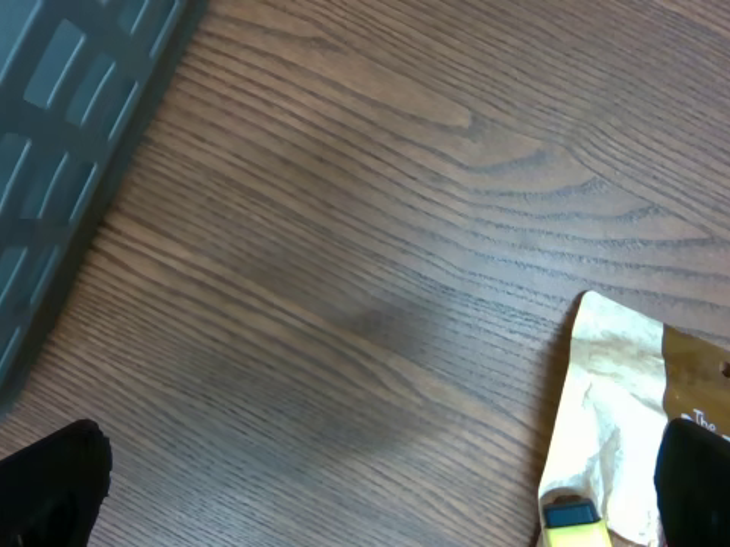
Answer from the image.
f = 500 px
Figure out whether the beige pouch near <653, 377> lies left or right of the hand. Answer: The side of the gripper that the beige pouch near <653, 377> is on is the right.
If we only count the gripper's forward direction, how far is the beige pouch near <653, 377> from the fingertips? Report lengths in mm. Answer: The forward offset of the beige pouch near <653, 377> from the gripper's fingertips along the gripper's axis is 112 mm.
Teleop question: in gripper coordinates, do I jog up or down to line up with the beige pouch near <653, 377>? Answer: In the end effector's frame, the vertical direction toward the beige pouch near <653, 377> is down.
